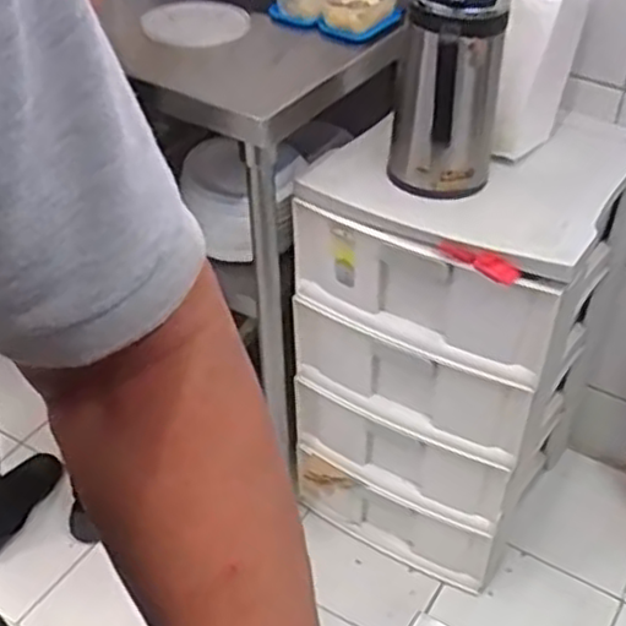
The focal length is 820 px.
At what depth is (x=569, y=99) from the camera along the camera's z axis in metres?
1.452

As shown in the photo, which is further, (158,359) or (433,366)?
(433,366)

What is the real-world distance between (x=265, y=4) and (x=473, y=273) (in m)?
0.528

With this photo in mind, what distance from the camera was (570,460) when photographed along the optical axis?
175.3 cm

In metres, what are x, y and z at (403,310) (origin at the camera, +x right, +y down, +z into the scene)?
(0.132, -0.003, 1.184)

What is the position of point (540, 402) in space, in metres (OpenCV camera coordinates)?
(0.435, 0.170, 1.518)

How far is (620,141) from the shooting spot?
132.2cm

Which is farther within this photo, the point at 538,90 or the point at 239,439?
the point at 538,90

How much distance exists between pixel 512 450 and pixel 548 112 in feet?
1.672

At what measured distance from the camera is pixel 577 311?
4.683 feet

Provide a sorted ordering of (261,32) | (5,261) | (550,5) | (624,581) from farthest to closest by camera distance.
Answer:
(624,581) > (261,32) > (550,5) > (5,261)

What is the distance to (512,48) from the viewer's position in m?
1.124

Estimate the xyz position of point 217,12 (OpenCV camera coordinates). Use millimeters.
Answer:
(-135, -430, 1238)

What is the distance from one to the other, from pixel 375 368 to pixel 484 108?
42.7cm

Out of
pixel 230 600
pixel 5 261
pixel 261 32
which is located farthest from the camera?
pixel 261 32

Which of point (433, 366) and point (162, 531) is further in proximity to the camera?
point (433, 366)

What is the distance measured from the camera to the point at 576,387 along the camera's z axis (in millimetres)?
1713

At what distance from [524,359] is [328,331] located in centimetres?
32.0

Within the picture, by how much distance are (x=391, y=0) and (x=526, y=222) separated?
14.69 inches

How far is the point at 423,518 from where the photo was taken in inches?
56.98

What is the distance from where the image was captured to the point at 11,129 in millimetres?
239

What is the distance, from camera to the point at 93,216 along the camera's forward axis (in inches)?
10.72

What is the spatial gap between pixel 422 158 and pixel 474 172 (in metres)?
0.077
